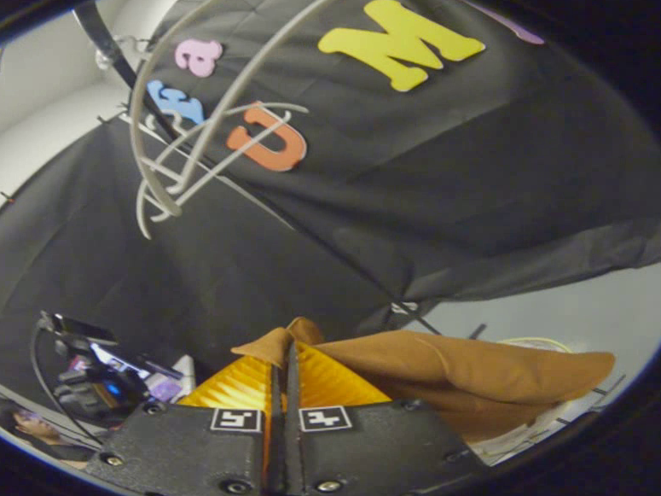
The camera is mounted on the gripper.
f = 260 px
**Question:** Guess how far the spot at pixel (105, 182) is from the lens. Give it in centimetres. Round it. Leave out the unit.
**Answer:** 90

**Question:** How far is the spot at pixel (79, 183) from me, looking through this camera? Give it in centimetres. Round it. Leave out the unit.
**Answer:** 81

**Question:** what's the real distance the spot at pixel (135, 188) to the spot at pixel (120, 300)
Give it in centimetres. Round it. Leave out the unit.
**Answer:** 71

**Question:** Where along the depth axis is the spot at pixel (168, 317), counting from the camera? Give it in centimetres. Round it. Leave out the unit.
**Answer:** 114

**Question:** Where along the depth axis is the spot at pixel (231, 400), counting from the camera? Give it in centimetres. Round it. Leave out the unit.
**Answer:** 8

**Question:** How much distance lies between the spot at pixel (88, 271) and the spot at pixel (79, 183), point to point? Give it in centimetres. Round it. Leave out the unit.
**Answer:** 60

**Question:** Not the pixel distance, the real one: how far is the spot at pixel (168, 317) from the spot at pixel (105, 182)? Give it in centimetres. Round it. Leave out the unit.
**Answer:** 93

